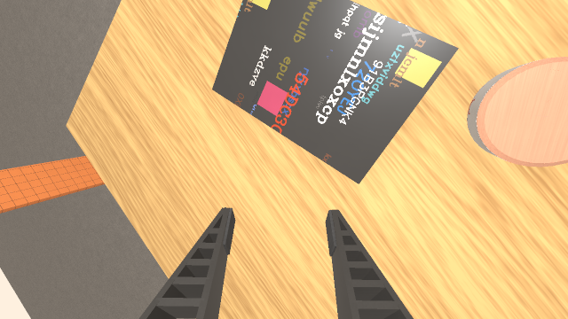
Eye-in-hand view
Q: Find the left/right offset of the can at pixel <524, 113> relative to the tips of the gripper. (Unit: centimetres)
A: Right by 19.2 cm.
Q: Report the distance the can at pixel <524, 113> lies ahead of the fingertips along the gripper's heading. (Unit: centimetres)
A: 8.6 cm.
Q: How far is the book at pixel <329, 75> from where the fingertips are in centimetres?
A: 16.7 cm.
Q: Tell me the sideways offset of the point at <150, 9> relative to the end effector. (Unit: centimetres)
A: Left by 20.5 cm.
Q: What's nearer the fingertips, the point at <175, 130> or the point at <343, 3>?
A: The point at <343, 3>.
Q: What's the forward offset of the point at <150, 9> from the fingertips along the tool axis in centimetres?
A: 33.9 cm.
